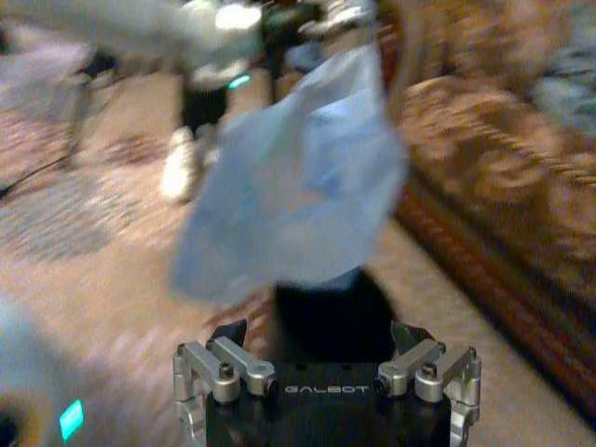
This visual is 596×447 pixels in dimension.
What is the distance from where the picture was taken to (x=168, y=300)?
736 millimetres

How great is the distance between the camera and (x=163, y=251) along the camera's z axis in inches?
32.94

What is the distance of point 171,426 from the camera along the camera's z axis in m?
0.566

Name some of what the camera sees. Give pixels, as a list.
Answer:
- trash bin (321, 311)
- garbage bag (298, 187)

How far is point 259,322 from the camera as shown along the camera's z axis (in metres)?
0.708

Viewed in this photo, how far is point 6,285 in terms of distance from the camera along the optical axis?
67.7cm

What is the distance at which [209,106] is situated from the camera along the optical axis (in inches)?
39.23

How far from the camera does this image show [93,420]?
537mm
